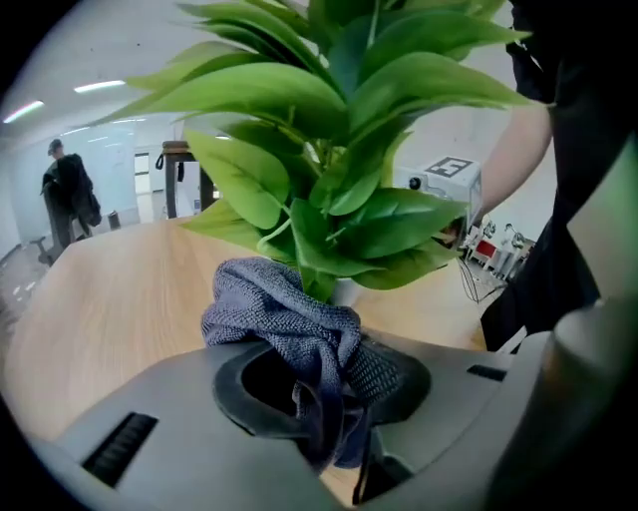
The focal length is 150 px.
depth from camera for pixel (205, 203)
I'd say 0.547 meters.
